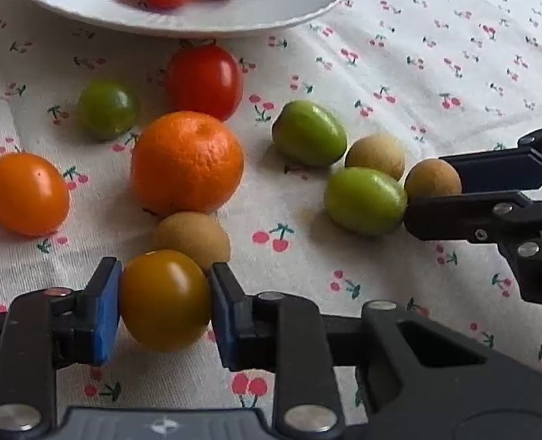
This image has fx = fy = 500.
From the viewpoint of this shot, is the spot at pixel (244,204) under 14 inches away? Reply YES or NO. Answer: YES.
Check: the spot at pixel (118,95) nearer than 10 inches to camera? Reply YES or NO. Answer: YES.
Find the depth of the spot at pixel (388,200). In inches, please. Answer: 7.8
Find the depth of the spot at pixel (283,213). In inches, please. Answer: 8.3
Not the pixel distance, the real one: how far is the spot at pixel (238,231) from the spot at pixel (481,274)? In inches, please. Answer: 4.4
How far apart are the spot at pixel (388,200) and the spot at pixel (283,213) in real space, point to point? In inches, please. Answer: 1.7
